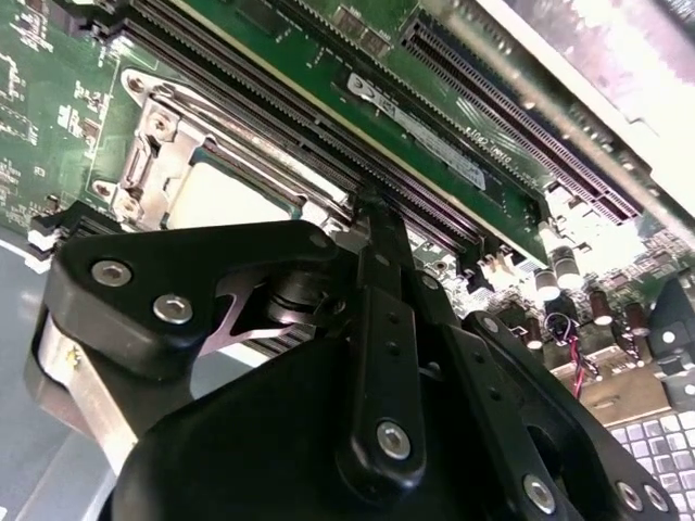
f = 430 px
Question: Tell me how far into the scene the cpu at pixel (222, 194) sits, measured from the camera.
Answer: 15.6 centimetres

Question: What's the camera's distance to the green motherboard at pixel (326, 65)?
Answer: 10.7 centimetres

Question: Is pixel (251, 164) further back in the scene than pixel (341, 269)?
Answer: yes

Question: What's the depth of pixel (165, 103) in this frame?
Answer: 13.8 centimetres

